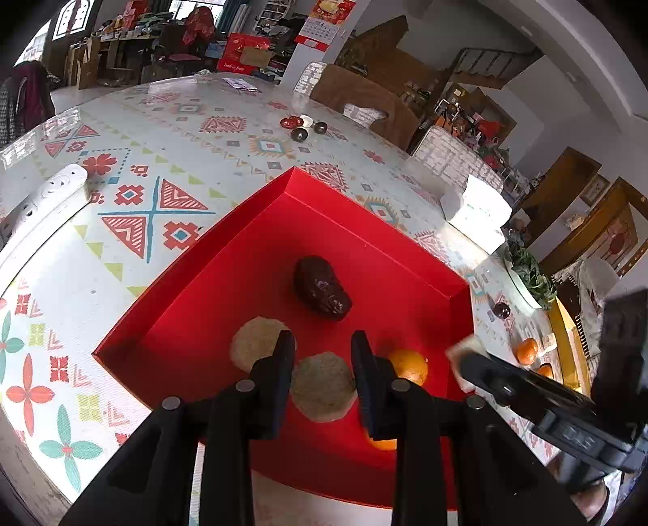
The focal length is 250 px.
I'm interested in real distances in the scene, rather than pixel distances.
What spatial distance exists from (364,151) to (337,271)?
357 mm

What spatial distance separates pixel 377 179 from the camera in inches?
15.78

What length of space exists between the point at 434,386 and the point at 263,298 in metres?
0.163

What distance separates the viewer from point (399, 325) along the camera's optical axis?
21.5cm

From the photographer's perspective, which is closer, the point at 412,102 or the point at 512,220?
the point at 412,102

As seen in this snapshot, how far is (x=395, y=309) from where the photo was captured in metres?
0.223

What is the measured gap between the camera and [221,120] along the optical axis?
1.057 feet

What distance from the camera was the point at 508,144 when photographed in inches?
128.67

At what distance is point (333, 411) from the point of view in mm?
100

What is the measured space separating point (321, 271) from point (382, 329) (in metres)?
0.076

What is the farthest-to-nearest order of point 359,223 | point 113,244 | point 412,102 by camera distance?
point 412,102
point 359,223
point 113,244

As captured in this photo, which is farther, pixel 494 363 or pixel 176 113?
pixel 176 113

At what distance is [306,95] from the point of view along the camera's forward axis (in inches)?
29.79

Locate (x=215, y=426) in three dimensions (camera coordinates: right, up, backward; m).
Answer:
(-0.032, -0.045, -0.058)

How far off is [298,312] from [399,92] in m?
3.916

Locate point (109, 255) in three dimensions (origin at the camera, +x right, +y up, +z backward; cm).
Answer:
(-16.1, 1.3, -13.7)

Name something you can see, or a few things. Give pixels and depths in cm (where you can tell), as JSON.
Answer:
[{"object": "red tray", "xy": [251, 242], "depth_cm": 19.9}, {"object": "white power strip", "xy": [44, 198]}, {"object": "dark date", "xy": [321, 291], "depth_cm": 17.0}, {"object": "beige round chunk", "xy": [321, 388], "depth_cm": 10.7}]

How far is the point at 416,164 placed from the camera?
1.966 ft
